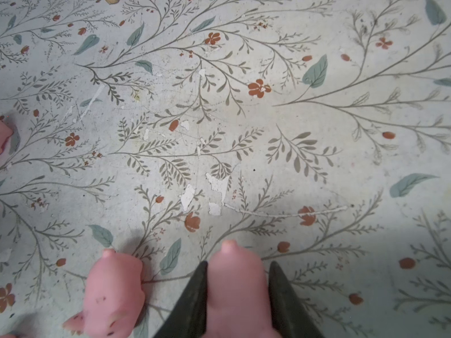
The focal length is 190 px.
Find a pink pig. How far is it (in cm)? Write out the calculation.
Location: (114, 295)
Opposite edges: (86, 285), (139, 312)
Size in the image = sqrt((139 - 86)^2 + (312 - 285)^2) = 59 px
True size ≈ 3.6 cm
Depth = focal length * true size / size in the image = 190 * 3.6 / 59 = 11.6 cm
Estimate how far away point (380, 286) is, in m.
0.113
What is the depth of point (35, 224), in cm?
16.1
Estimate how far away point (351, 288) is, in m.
0.114
